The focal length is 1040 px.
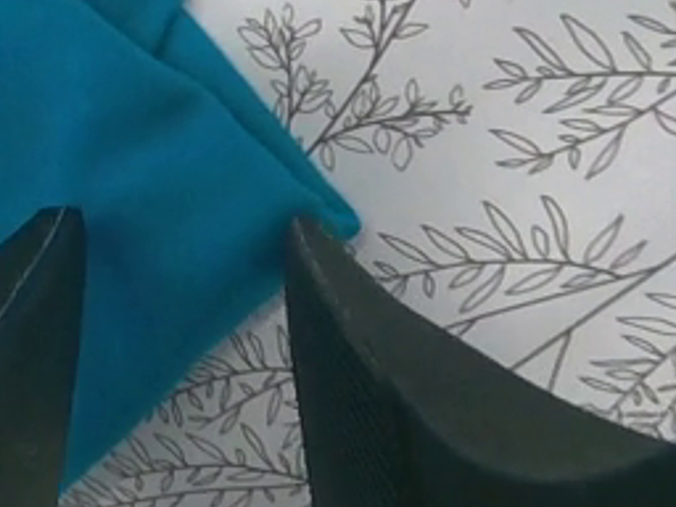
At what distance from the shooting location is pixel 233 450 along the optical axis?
0.176 meters

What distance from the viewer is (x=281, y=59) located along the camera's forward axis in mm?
154

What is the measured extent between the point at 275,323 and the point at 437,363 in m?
0.076

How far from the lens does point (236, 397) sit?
0.566ft

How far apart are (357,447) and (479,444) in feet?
0.056

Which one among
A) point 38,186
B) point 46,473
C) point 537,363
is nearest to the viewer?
point 46,473

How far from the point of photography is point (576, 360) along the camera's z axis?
16.6cm

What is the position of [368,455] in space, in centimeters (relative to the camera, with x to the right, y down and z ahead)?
(0.2, 1.5, 8.5)

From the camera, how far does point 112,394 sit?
161 mm

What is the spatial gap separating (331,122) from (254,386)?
0.149 ft

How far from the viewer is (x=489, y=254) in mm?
162

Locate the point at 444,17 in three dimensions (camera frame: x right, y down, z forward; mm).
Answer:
(15, -34, 151)

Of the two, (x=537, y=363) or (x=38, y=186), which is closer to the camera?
(x=38, y=186)

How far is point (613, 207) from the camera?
158 mm

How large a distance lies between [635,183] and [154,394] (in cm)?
7.9

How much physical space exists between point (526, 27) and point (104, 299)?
0.073 metres

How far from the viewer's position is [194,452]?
17.6cm

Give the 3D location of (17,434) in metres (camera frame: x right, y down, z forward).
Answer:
(-0.031, 0.018, 0.101)

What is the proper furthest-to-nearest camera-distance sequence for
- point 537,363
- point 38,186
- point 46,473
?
point 537,363, point 38,186, point 46,473

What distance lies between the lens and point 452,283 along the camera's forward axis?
0.537ft

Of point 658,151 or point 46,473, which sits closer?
point 46,473

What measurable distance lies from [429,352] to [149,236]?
6.6 centimetres
